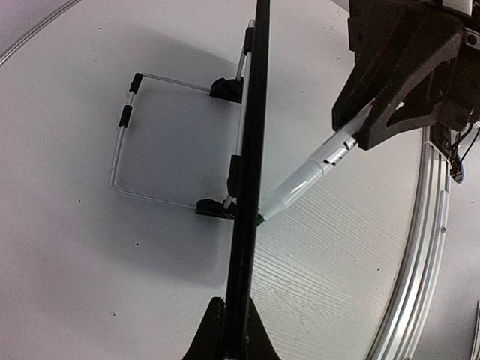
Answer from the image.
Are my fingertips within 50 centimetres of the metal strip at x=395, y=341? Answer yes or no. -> Yes
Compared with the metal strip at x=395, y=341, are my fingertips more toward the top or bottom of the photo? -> Top
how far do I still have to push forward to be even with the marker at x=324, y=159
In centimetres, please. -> About 2.9 centimetres
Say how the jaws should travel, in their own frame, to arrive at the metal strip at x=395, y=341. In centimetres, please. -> Right 24.5 centimetres, down 25.9 centimetres, forward 8.0 centimetres
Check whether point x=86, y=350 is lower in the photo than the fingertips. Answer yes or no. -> Yes
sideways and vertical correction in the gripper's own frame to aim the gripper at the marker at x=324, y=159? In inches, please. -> Right 1.4 inches, up 2.0 inches
